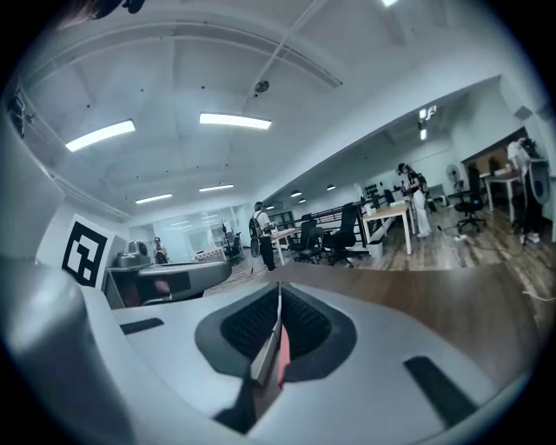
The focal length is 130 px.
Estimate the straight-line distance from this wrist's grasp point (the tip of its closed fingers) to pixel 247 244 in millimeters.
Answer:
5808

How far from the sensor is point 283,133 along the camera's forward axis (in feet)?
10.589

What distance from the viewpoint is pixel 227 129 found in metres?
2.742

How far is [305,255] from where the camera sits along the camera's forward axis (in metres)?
2.327

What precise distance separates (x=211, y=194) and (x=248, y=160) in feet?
6.642

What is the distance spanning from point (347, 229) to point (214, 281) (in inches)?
98.47

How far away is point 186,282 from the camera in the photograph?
11.3 cm

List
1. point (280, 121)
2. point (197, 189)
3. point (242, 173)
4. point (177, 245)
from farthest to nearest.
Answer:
1. point (242, 173)
2. point (197, 189)
3. point (177, 245)
4. point (280, 121)

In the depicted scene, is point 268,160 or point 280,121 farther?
point 268,160

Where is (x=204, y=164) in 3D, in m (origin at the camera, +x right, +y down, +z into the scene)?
(-2.547, -1.916, 3.928)

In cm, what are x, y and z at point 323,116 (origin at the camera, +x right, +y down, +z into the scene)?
(91.6, -216.5, 224.3)

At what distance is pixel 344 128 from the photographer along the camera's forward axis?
2.010 meters

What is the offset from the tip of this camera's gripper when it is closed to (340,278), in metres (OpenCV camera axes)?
(0.286, 0.209, 0.433)

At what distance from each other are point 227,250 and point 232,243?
400mm

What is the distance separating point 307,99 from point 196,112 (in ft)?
7.825

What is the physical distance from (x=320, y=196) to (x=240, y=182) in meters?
3.712

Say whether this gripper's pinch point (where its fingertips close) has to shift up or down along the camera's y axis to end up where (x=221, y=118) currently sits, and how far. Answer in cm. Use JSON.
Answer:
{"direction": "up", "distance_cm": 155.1}

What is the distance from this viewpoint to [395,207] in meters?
2.054

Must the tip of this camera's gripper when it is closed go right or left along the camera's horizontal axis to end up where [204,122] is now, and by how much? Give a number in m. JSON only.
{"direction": "left", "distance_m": 1.075}

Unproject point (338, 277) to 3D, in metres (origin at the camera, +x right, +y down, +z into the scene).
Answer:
(0.274, 0.265, 0.557)

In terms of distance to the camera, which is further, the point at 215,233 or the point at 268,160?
the point at 215,233

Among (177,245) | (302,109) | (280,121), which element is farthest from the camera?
(177,245)

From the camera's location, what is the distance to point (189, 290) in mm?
114

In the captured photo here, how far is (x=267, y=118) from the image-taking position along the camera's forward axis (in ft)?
8.786

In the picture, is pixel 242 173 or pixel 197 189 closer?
pixel 197 189

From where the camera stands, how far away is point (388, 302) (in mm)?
291

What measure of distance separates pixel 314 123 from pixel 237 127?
1.833 m
